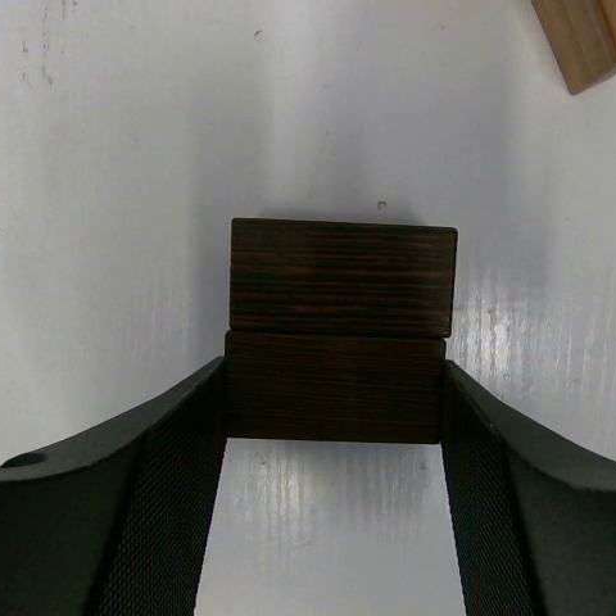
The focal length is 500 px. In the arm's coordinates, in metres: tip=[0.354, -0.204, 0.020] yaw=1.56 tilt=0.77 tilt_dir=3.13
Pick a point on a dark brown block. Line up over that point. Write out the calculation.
Dark brown block: at (340, 279)
Going straight down, the gripper lands at: (334, 370)
Error right in the image ≈ 0.002 m
Error up in the image ≈ 0.028 m
Image right, in the arm's axes = (cos(yaw), sin(yaw)) = (cos(1.56), sin(1.56)) = (0.011, 1.000)
Image up, in the arm's axes = (-sin(yaw), cos(yaw)) = (-1.000, 0.011)
Move = error right × image right + error up × image up = 0.002 × (0.011, 1.000) + 0.028 × (-1.000, 0.011) = (-0.028, 0.002) m
Target = tip + move = (0.354, -0.204) + (-0.028, 0.002) = (0.326, -0.202) m
Length of the move = √((-0.028)² + 0.002²) = 0.028 m
Lined up to begin with (within 0.02 m)? 0.028 ≥ 0.02, so no
